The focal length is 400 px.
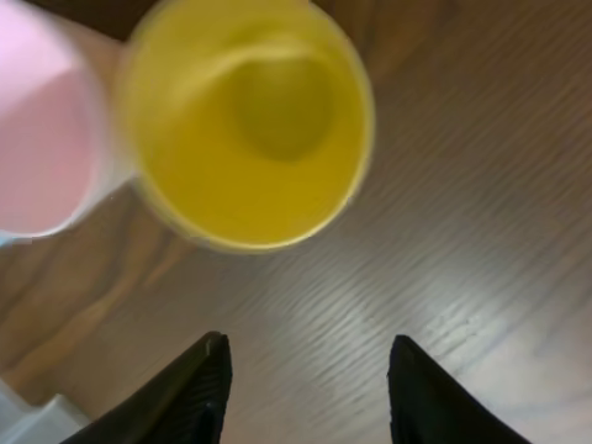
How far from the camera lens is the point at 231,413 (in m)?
0.264

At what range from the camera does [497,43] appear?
0.174m

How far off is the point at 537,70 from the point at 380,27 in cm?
7.3

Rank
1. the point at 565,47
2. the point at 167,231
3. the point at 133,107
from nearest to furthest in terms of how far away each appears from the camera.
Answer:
the point at 133,107
the point at 565,47
the point at 167,231

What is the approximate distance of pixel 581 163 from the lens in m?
0.186

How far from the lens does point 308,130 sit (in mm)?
193

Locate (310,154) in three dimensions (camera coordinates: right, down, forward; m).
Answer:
(0.007, -0.033, 0.194)

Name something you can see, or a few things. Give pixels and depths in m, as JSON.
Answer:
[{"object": "pink cup", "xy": [6, 117], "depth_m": 0.128}]

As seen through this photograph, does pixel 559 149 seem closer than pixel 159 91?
No

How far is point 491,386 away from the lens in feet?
0.767

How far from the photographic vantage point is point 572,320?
0.700ft

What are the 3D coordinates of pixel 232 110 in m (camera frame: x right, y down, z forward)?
(-0.030, -0.054, 0.193)

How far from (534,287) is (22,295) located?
11.89 inches

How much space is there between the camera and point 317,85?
0.612ft

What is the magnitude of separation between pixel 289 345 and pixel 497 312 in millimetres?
120

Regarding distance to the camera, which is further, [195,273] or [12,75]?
[195,273]

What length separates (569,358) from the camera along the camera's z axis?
0.726 feet
